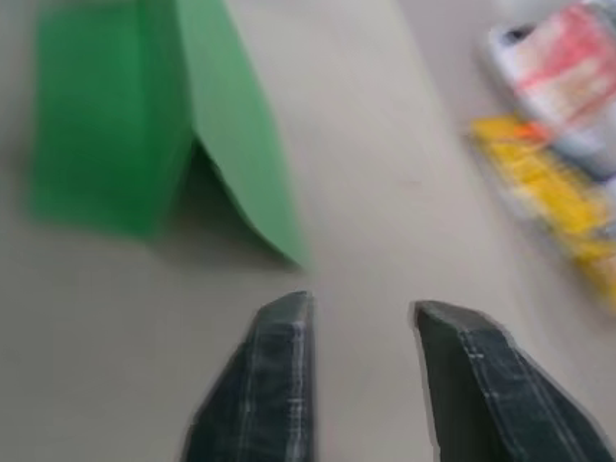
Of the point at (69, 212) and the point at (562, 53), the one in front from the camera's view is the point at (69, 212).
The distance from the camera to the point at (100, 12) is 0.19m.
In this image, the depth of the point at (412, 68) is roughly 0.34m.
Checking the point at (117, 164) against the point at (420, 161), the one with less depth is the point at (117, 164).
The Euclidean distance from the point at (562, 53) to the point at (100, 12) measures 0.32m.
